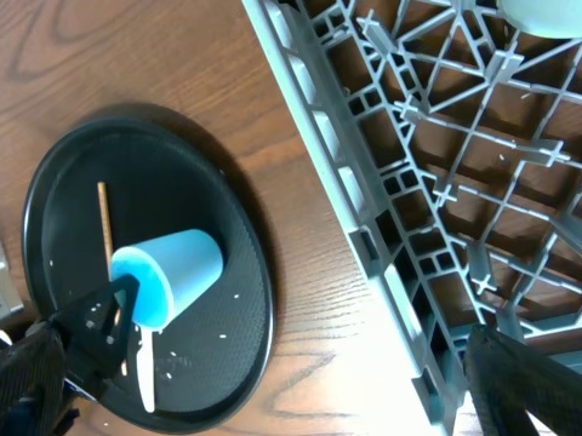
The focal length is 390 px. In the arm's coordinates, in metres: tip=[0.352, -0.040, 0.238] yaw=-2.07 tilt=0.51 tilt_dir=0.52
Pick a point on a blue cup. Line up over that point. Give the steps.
Blue cup: at (175, 262)
Going straight down, the gripper lands at: (394, 216)
Offset right in the picture ≈ -0.168 m
Offset up in the picture ≈ -0.045 m
Picture right, in the arm's axes = (cos(yaw), sin(yaw)) = (cos(-2.07), sin(-2.07)) = (-0.479, -0.878)
Picture up, in the arm's axes = (-sin(yaw), cos(yaw)) = (0.878, -0.479)
Move = offset right · picture right + offset up · picture up = -0.168 · (-0.479, -0.878) + (-0.045) · (0.878, -0.479) = (0.041, 0.169) m
Target = tip + move = (0.352, -0.040) + (0.041, 0.169) = (0.393, 0.129) m
Length of the move = √(0.041² + 0.169²) = 0.174 m
Lined up to begin with (within 0.02 m)? 0.174 ≥ 0.02, so no
